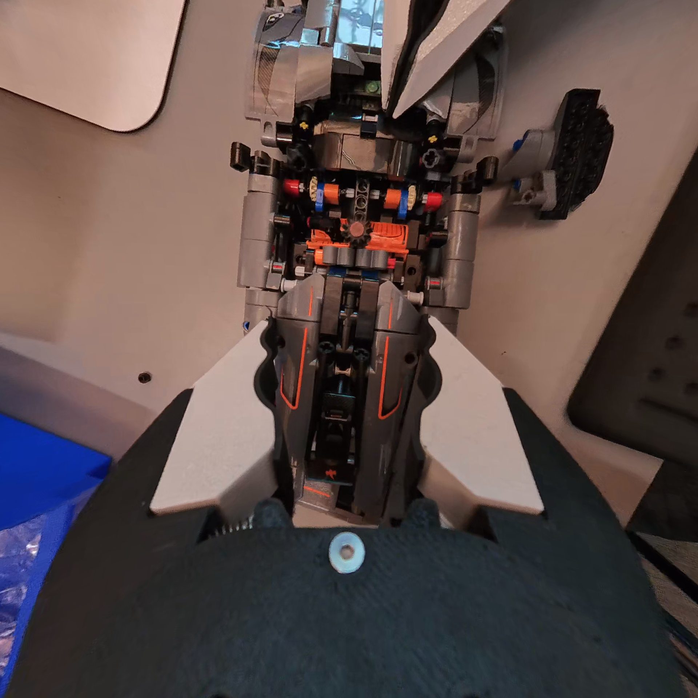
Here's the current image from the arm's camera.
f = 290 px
Q1. Estimate the real-world distance between pixel (x=369, y=318) and pixel (x=352, y=77). Roughly is fine.
A1. distance from pixel (x=369, y=318) to pixel (x=352, y=77) is roughly 12 cm

Q2. Measure pixel (x=669, y=586) to pixel (x=54, y=490), straight line. Roughly is fine.
A2. The straight-line distance between pixel (x=669, y=586) and pixel (x=54, y=490) is 161 cm.

Q3. Distance of pixel (x=352, y=77) from camera < 8 cm? Answer yes or no.
A3. No.

Q4. Give an estimate of the distance between pixel (x=610, y=308) and pixel (x=520, y=101). Roughly is fine.
A4. The 3D distance between pixel (x=610, y=308) and pixel (x=520, y=101) comes to 14 cm.

Q5. What is the distance between the camera and pixel (x=54, y=490)? Roughly is fine.
A5. In camera coordinates, pixel (x=54, y=490) has a depth of 18 cm.

